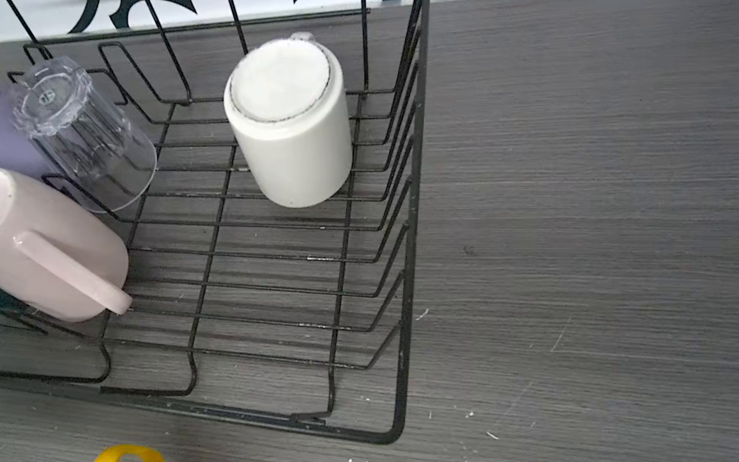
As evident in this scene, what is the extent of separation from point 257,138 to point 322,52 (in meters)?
0.071

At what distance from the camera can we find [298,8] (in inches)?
20.71

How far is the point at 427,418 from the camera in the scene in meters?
0.288

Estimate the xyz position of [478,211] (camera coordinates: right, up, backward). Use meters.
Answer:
(0.082, 0.011, -0.361)

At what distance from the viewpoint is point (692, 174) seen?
0.364m

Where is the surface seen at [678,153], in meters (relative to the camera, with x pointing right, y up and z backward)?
(0.228, 0.050, -0.373)

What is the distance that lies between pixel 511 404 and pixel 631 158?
0.207 m

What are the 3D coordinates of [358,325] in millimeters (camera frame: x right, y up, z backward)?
(-11, -68, -321)

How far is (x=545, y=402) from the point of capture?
0.952 feet

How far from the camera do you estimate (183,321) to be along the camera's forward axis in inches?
13.05

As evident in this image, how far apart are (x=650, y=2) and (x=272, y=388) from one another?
454 millimetres

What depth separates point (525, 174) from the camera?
37.4 cm

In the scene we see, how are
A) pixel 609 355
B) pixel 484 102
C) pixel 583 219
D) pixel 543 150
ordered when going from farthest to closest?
pixel 484 102
pixel 543 150
pixel 583 219
pixel 609 355

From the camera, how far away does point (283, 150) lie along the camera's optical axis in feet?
0.943

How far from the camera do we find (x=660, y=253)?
335 millimetres

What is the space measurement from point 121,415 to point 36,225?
14.9 cm

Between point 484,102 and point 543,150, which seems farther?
point 484,102

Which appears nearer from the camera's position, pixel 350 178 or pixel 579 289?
pixel 579 289

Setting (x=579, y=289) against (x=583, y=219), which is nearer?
(x=579, y=289)

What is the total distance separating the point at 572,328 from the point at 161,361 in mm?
307

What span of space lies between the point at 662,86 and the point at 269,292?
355 mm

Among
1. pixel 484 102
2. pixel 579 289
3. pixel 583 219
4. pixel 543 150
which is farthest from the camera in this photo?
pixel 484 102

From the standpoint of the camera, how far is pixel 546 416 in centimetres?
28.6
